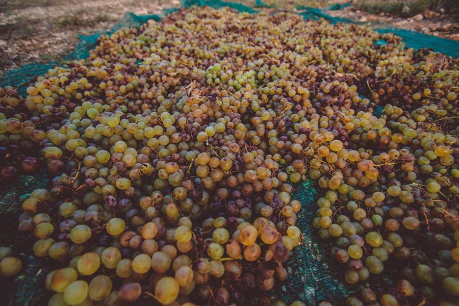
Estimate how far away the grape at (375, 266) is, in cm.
25.6
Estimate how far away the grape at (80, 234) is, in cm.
22.7
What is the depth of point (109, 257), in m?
0.218
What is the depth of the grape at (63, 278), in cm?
19.9
